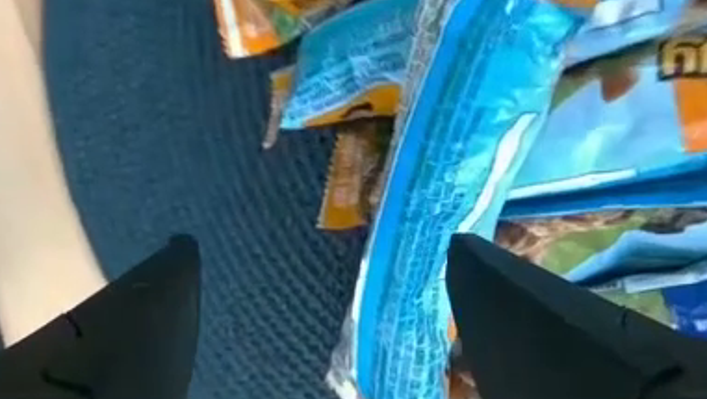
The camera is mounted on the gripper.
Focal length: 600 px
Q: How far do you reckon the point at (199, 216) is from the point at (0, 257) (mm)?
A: 97
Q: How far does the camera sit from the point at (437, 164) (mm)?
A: 131
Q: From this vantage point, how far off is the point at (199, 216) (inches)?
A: 8.1
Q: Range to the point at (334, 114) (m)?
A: 0.159
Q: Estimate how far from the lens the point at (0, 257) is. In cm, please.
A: 23.4
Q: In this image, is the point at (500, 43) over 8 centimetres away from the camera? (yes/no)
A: yes
